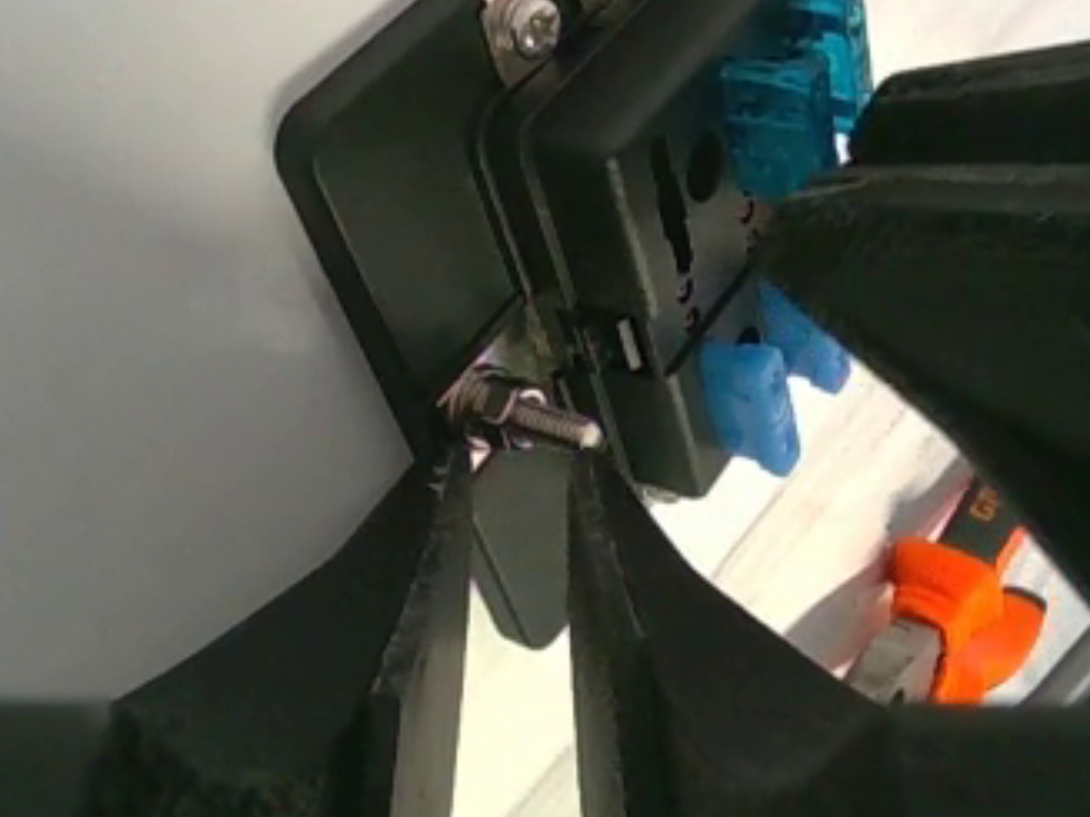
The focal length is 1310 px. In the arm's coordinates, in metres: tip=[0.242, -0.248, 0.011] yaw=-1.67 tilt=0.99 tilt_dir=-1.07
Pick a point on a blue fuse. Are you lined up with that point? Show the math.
Blue fuse: pixel (741, 371)
Spot straight below the gripper: (458, 466)
Gap right in the image ≈ 0.017 m
Gap up in the image ≈ 0.013 m
Image right, in the arm's axes = (cos(yaw), sin(yaw)) = (cos(-1.67), sin(-1.67)) = (-0.099, -0.995)
Image up, in the arm's axes = (-sin(yaw), cos(yaw)) = (0.995, -0.099)
Move = gap right × image right + gap up × image up = 0.017 × (-0.099, -0.995) + 0.013 × (0.995, -0.099) = (0.011, -0.018) m
Target = tip + move = (0.242, -0.248) + (0.011, -0.018) = (0.253, -0.266) m
Length of the move = √(0.011² + (-0.018)²) = 0.021 m
Lined up (within 0.02 m)? 0.021 ≥ 0.02, so no
